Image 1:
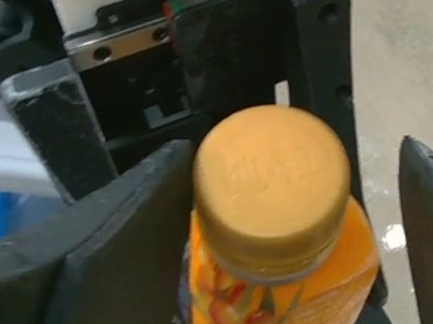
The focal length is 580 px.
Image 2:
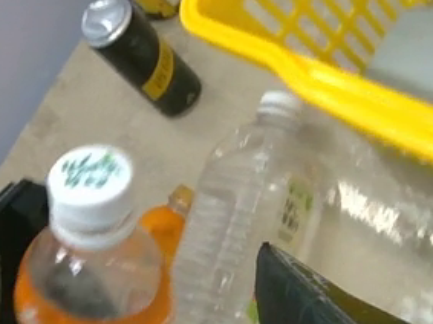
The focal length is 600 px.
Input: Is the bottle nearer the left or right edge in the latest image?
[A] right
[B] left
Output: B
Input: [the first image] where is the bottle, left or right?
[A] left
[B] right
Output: B
